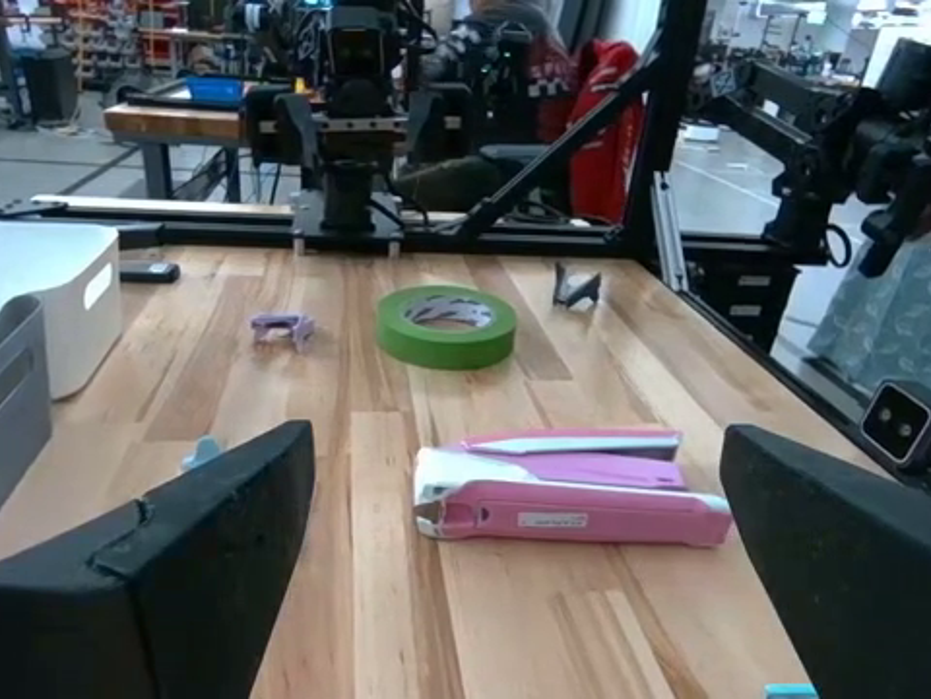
- Answer farther or closer: relative to the camera, which way must the green tape roll move to reach the stapler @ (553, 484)?
- Closer
- So the gripper's too close to the stapler — which way should it move in the image, up or down?
- Up
- To get the stapler onto the green tape roll, is the required image direction down or up?
- Up
- The stapler fixed: must the gripper move left to align with it? Return a boolean.
- False
